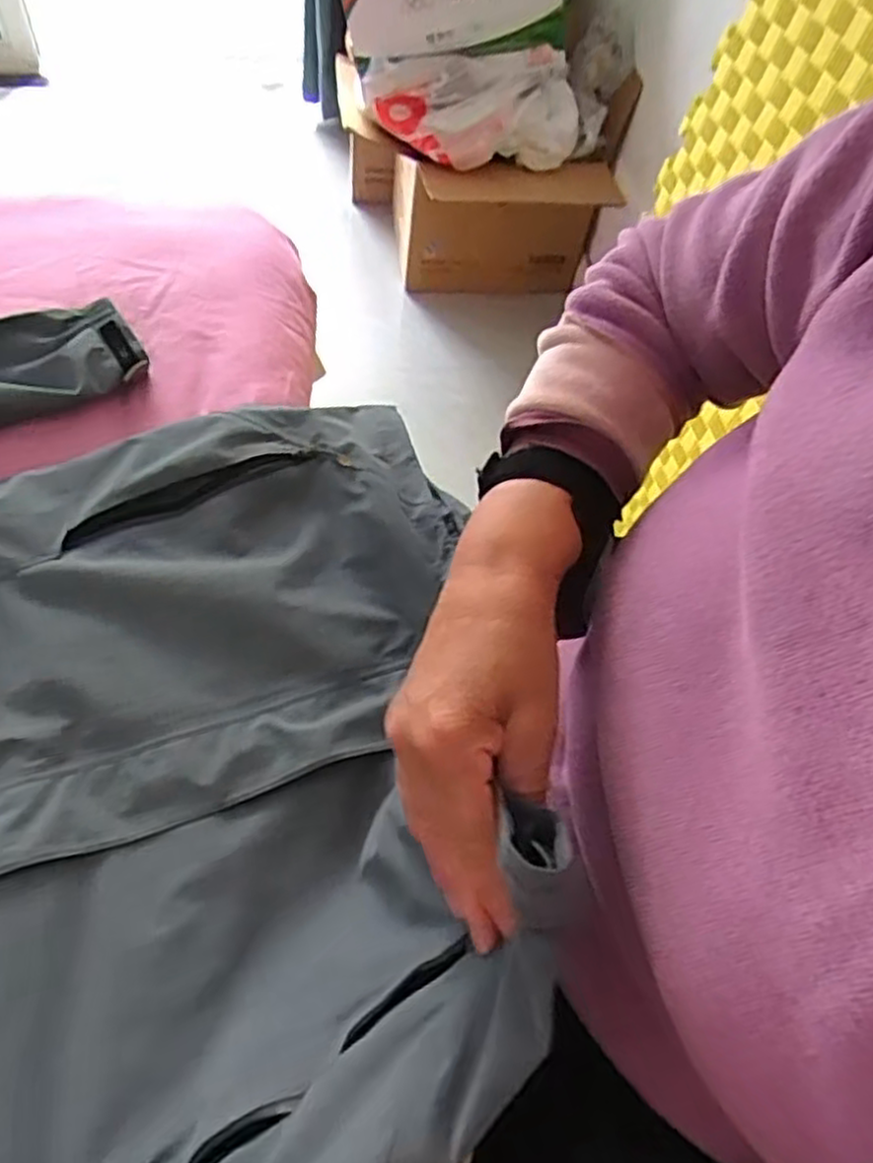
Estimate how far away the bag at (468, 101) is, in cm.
129.2
